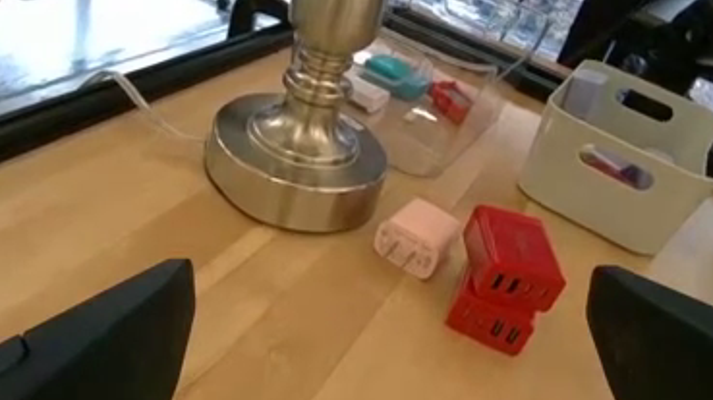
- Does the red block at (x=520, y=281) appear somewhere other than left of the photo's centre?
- Yes.
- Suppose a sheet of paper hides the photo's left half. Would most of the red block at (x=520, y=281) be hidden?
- No.
